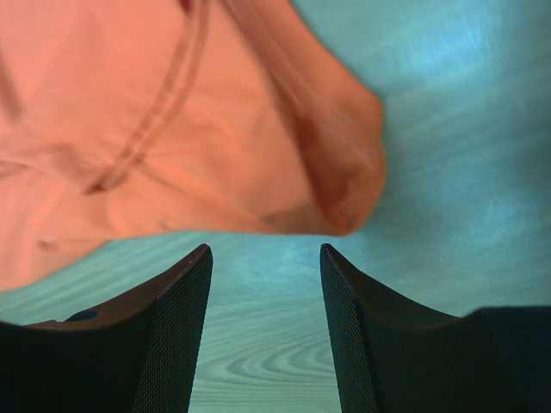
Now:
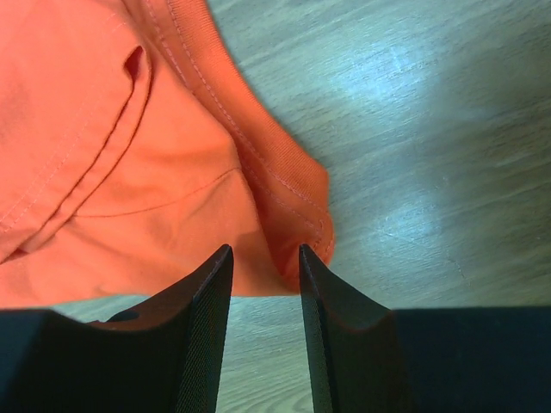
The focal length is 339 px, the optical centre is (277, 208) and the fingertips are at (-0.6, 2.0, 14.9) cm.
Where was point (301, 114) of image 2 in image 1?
[355, 41]
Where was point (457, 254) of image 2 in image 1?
[534, 195]
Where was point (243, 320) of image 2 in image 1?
[294, 260]
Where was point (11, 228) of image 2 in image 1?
[90, 164]
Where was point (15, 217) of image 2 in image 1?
[94, 155]
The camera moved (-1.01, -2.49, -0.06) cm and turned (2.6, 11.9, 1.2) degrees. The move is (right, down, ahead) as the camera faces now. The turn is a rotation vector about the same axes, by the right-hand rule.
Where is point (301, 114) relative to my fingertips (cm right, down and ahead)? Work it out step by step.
Match in image 1: (355, 41)
Lens distortion: small
Without the rotation = (355, 41) rotated by (-2.6, -11.9, -1.2) degrees = (279, 63)
Disparity in y = 63 - 114 = -51 px
Pixels from centre = 63 - 208 = -145 px
Depth = (focal length * move down - pixels from centre * move ahead) / disparity = (339 * (-2.49) - (-145) * (-0.06)) / (-51) = (-844.11 - 8.7) / (-51) = -852.81 / (-51) = 16.7 cm
Right of the camera = (x - centre x) * depth / focal length = (301 - 277) * 16.7 / 339 = 1.2 cm
Down from the camera = (y - centre y) * depth / focal length = (114 - 208) * 16.7 / 339 = -4.6 cm
Offset = (right, down, depth) - fingertips = (1.2, -4.6, 16.7) - (-0.6, 2.0, 14.9) = (1.8, -6.6, 1.8) cm
Would closing now pinch that exact spot? no
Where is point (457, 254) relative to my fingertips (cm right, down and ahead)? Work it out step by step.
Match in image 1: (534, 195)
Lens distortion: small
Without the rotation = (534, 195) rotated by (-2.6, -11.9, -1.2) degrees = (437, 207)
Disparity in y = 207 - 254 = -47 px
Pixels from centre = 207 - 208 = -1 px
Depth = (focal length * move down - pixels from centre * move ahead) / disparity = (339 * (-2.49) - (-1) * (-0.06)) / (-47) = (-844.11 - 0.06) / (-47) = -844.17 / (-47) = 18.0 cm
Right of the camera = (x - centre x) * depth / focal length = (457 - 277) * 18.0 / 339 = 9.6 cm
Down from the camera = (y - centre y) * depth / focal length = (254 - 208) * 18.0 / 339 = 2.4 cm
Offset = (right, down, depth) - fingertips = (9.6, 2.4, 18.0) - (-0.6, 2.0, 14.9) = (10.2, 0.4, 3.1) cm
Would closing now pinch that exact spot? no
